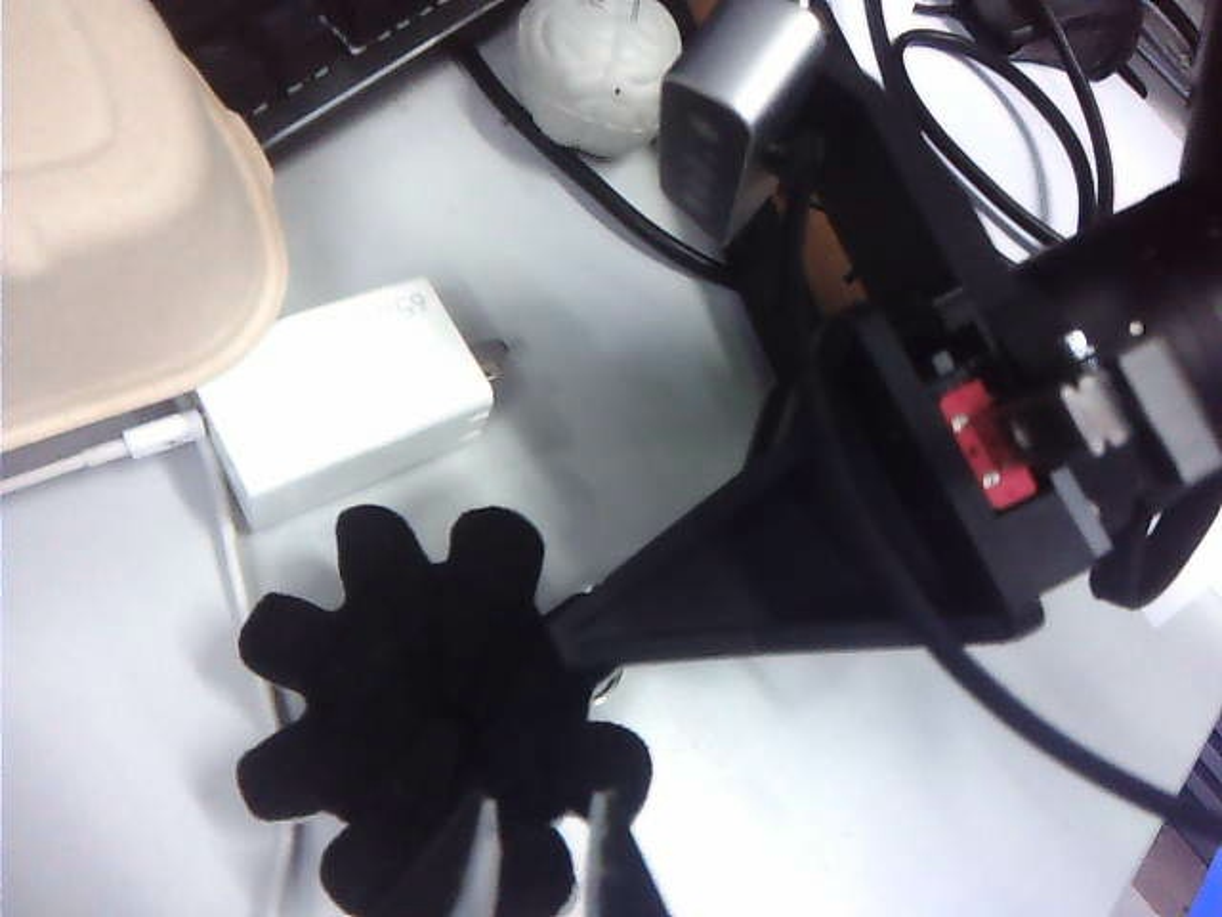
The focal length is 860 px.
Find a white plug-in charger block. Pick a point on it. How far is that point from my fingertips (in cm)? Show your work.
Where the fingertips would meet: at (542, 808), depth ≈ 9.5 cm
White plug-in charger block: at (367, 383), depth ≈ 22.2 cm
Forward = object depth - fingertip depth = 22.2 - 9.5 = 12.7 cm
Right of the fingertips ≈ -5.7 cm
Down from the fingertips ≈ -5.8 cm
Total distance = sqrt(forward^2 + right^2 + down^2) = sqrt(12.7^2 + (-5.7)^2 + (-5.8)^2) = 15.1 cm
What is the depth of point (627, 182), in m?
0.321
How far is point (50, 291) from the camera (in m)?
0.166
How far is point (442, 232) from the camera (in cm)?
28.6
